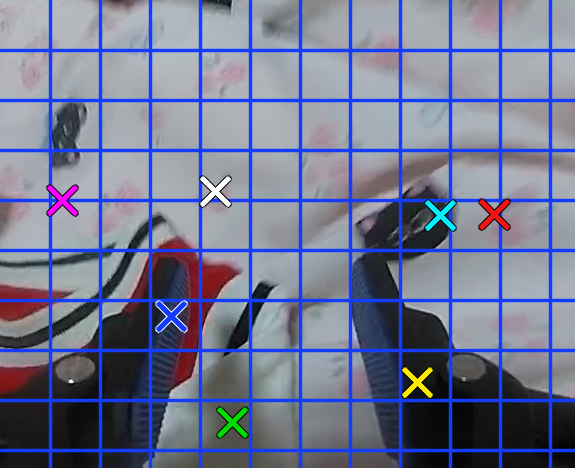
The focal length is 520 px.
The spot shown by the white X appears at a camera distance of 19.8 centimetres.
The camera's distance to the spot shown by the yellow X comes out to 8.2 centimetres.
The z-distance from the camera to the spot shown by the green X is 15.8 centimetres.
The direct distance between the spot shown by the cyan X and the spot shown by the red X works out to 1.9 centimetres.
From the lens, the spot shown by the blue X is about 10.6 centimetres away.
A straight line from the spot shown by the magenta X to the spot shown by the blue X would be 13.1 centimetres long.
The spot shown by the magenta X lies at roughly 21.0 centimetres from the camera.
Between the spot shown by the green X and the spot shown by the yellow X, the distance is 9.2 centimetres.
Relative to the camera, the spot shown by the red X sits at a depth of 16.8 centimetres.
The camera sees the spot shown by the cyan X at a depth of 17.1 centimetres.
